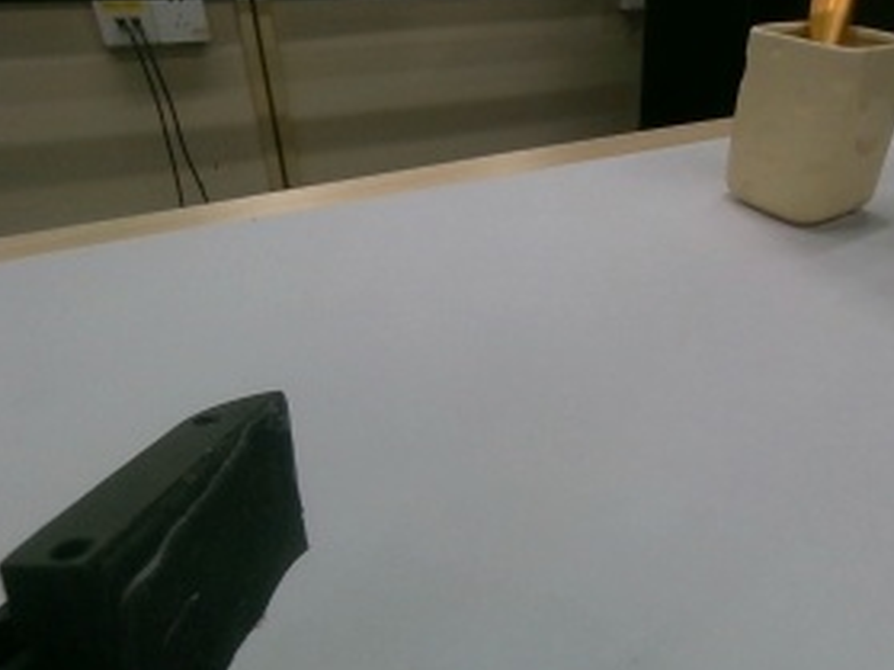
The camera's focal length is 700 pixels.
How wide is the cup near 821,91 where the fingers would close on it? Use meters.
approx. 0.095 m
